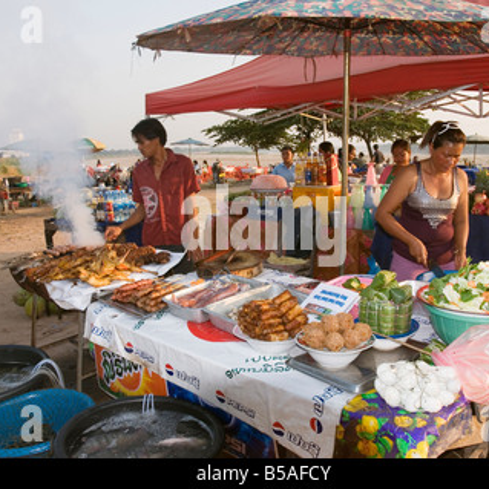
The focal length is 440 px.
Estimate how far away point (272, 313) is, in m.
2.037
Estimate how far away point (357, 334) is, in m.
1.762
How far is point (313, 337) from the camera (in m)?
1.777
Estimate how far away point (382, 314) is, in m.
1.994
